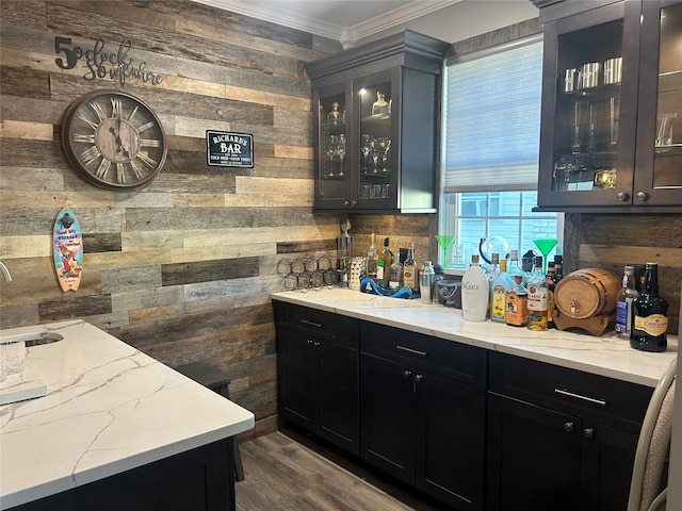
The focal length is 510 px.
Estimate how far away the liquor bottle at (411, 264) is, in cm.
308.2
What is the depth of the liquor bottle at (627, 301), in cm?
205.7
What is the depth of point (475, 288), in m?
2.426
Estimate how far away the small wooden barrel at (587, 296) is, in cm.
212.3
